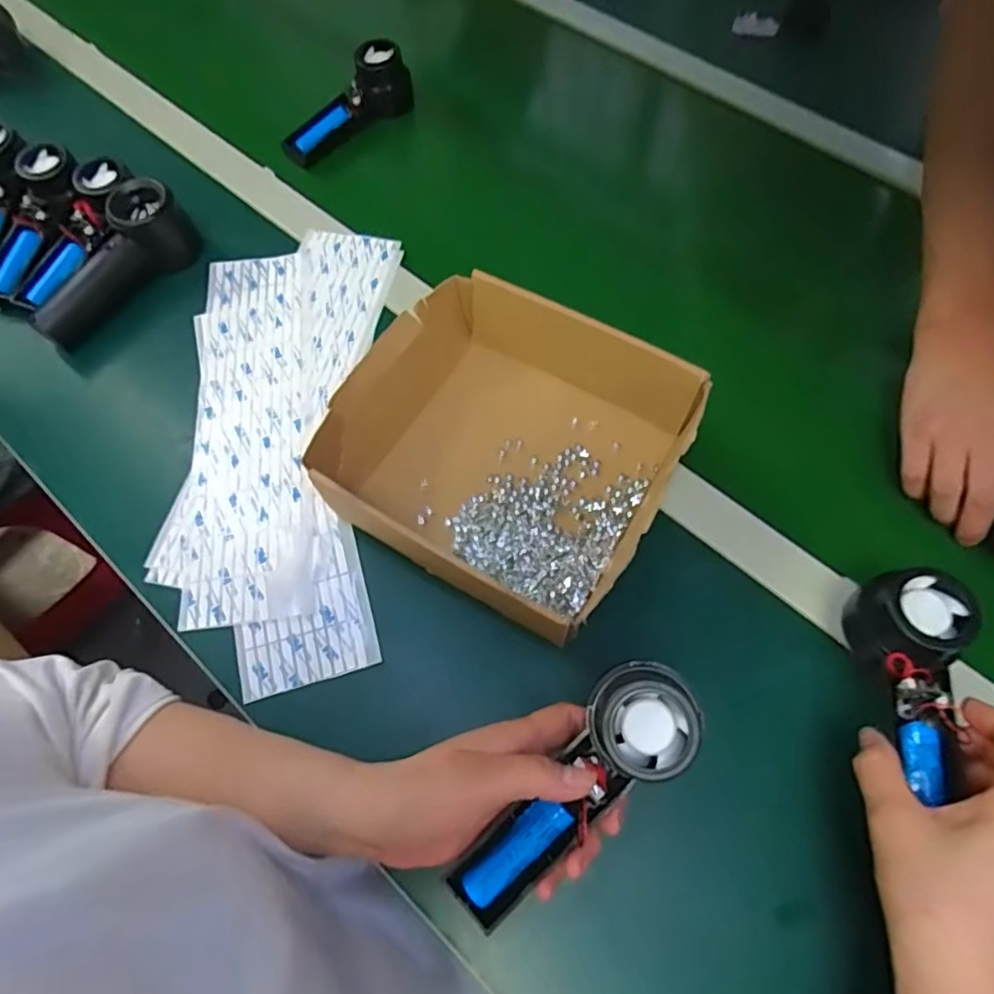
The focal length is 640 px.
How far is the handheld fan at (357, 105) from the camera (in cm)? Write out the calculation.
Endpoints: (282, 145), (410, 73)
Physical span: about 15.4 cm
Span in pixels = sqrt((410 - 282)^2 + (145 - 73)^2) = 147 px
Distance = focal length * physical span / span in pixels = 640 * 15.4 / 147 = 67.0 cm
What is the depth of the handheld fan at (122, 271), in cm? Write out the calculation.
Endpoints: (31, 324), (186, 212)
Physical span: about 16.7 cm
Span in pixels = sqrt((186 - 31)^2 + (324 - 212)^2) = 191 px
Distance = focal length * physical span / span in pixels = 640 * 16.7 / 191 = 56.0 cm
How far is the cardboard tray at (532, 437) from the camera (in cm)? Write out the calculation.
Endpoints: (354, 367), (649, 530)
Physical span: about 24.6 cm
Span in pixels = sqrt((649 - 354)^2 + (530 - 367)^2) = 337 px
Distance = focal length * physical span / span in pixels = 640 * 24.6 / 337 = 46.7 cm
